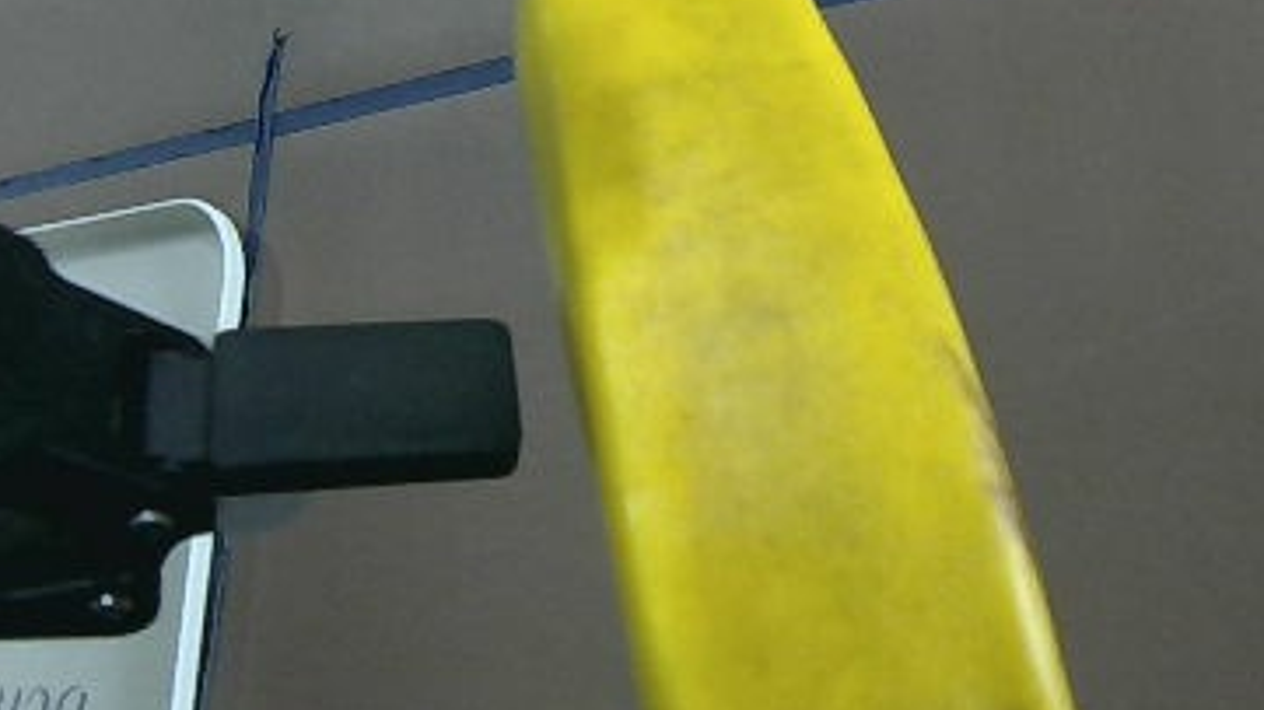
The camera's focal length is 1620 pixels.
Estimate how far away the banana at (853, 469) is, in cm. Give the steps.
Real size: about 3.3 cm
Opposite edges: (611, 530), (995, 434)
Size in pixels = sqrt((995 - 611)^2 + (530 - 434)^2) = 396 px
Distance = focal length * real size / size in pixels = 1620 * 3.3 / 396 = 13.5 cm
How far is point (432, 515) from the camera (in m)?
0.531
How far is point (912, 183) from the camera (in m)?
0.467
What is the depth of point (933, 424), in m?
0.136
